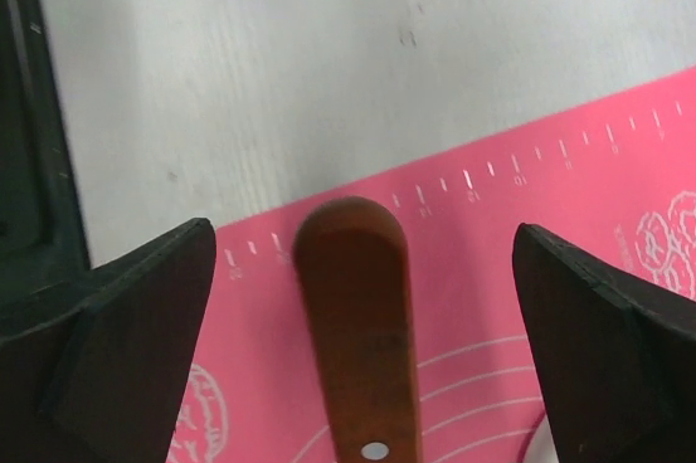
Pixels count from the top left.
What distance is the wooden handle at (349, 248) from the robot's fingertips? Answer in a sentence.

That's about 1.5 in.

